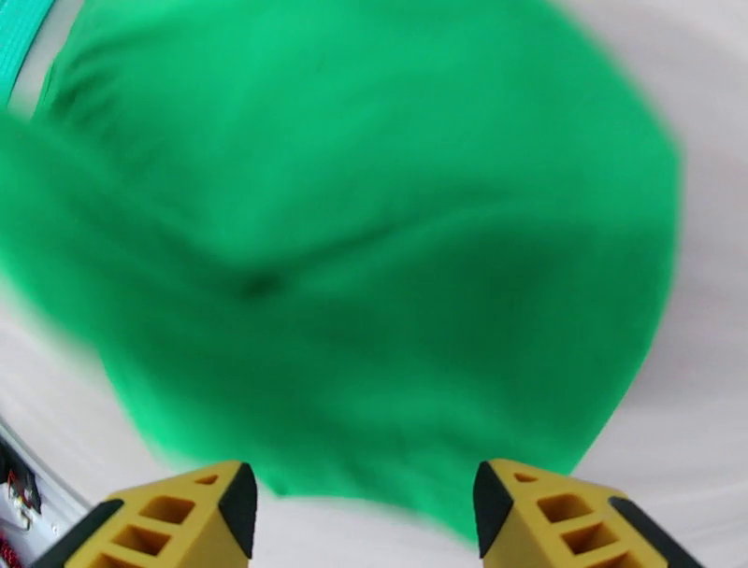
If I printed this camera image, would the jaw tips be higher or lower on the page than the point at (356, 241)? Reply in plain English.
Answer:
The jaw tips are lower in the camera image.
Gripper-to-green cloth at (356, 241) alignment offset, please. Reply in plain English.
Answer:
Needs 7 millimeters left and 29 millimeters up to point at the green cloth at (356, 241).
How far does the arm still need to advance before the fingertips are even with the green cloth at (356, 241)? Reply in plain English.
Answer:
91 millimeters forward.
